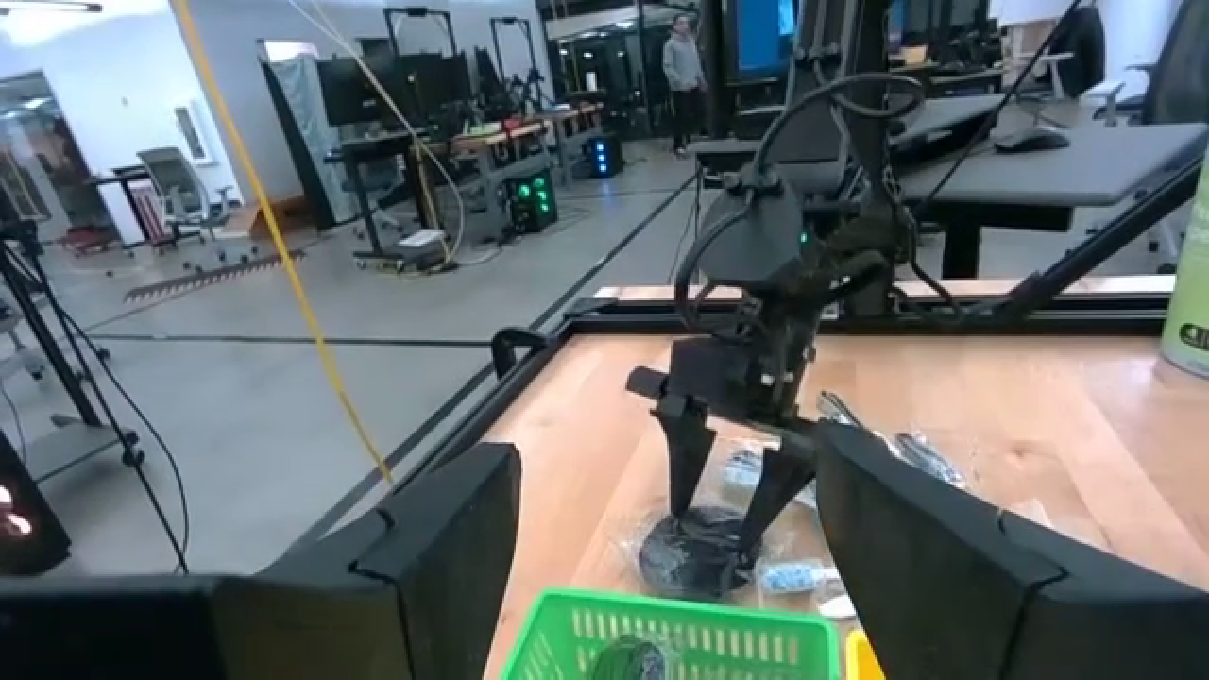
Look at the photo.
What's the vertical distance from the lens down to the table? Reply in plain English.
The camera is 30.8cm above the table.
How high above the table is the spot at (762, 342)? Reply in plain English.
Measured up from the table, the spot at (762, 342) is at 13.9cm.
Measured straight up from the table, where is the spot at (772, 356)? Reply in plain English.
Measured up from the table, the spot at (772, 356) is at 13.2cm.
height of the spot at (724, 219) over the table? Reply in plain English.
Relative to the table, the height of the spot at (724, 219) is 21.8cm.
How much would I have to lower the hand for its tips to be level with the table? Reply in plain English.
The tool tip's height over the table is 24.4cm.
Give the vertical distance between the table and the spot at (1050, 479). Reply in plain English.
Measured up from the table, the spot at (1050, 479) is at 0.0cm.
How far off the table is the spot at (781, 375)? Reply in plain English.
Measured up from the table, the spot at (781, 375) is at 11.6cm.
